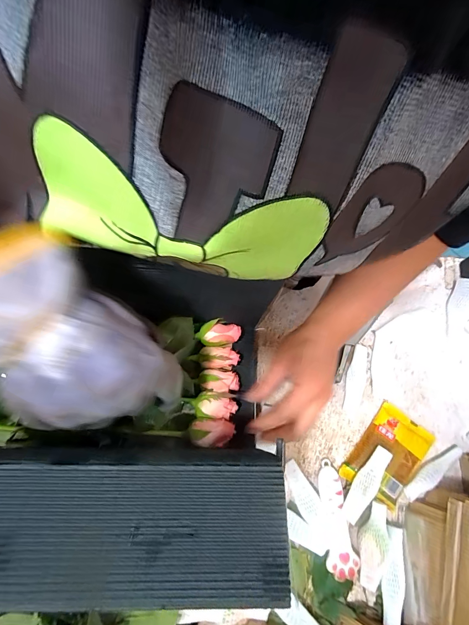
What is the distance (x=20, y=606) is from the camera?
15.5 centimetres

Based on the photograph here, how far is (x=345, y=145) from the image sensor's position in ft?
0.422

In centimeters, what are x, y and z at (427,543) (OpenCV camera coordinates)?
(20.7, 24.9, 33.3)

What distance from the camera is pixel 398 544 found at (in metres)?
0.347

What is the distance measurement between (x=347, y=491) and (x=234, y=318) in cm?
24.0

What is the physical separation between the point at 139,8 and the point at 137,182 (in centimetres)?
5.7

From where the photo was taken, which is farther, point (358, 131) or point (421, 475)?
point (421, 475)

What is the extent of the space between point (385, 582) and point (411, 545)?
48 mm

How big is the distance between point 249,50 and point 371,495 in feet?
1.338

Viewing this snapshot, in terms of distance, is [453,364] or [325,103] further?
[453,364]

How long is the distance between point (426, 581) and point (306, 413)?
22.4cm

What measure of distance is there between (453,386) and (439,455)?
95 mm

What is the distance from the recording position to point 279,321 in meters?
0.438

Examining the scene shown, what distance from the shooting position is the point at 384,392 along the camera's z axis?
0.414 meters

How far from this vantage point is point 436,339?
442 millimetres

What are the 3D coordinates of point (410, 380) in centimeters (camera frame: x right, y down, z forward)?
(23.8, 9.2, 42.1)

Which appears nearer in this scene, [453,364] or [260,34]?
[260,34]

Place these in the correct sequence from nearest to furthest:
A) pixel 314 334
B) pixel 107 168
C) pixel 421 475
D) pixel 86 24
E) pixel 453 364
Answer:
pixel 86 24 → pixel 107 168 → pixel 314 334 → pixel 421 475 → pixel 453 364

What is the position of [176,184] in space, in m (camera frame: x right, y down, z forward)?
(-0.027, -0.059, 0.144)

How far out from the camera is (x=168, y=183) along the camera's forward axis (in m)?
0.142

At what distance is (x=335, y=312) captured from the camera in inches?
12.56

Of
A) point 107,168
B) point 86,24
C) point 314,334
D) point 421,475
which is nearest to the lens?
point 86,24

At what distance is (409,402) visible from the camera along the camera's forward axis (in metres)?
0.410
